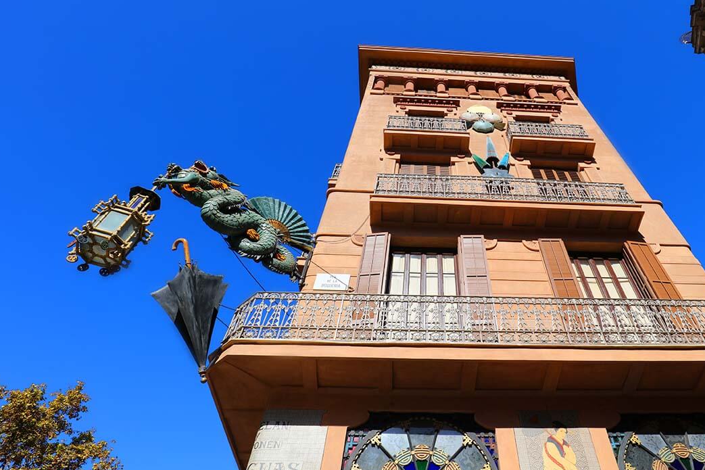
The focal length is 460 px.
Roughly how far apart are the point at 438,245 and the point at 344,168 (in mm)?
3700

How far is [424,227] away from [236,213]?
421 centimetres

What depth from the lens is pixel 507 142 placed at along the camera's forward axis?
13819mm

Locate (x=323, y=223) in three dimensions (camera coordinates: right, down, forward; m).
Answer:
(-0.64, -0.26, 10.35)

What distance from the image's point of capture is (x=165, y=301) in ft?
24.7

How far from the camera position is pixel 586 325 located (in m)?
6.95

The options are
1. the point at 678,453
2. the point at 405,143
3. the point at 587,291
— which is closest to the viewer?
the point at 678,453

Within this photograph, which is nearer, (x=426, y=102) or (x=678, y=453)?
(x=678, y=453)

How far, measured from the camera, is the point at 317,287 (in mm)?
8644

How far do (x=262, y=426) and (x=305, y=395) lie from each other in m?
0.74

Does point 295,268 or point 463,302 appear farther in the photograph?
point 295,268

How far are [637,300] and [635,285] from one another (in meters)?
2.12

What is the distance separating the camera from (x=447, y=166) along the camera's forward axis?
13139mm

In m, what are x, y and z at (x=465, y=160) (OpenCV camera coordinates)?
(3.23, -2.13, 13.12)

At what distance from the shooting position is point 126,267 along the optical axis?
8038mm

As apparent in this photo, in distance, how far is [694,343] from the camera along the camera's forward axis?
6.48 metres

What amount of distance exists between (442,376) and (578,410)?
2018 millimetres

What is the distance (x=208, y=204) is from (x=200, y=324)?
11.8ft

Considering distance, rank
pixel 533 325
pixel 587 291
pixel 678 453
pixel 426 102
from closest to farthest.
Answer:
1. pixel 678 453
2. pixel 533 325
3. pixel 587 291
4. pixel 426 102

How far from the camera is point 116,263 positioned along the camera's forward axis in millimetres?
7890

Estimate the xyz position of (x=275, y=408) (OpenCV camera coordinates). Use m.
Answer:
(-1.10, 2.49, 6.70)

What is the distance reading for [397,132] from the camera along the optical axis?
43.5 ft

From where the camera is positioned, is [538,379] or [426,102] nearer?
[538,379]
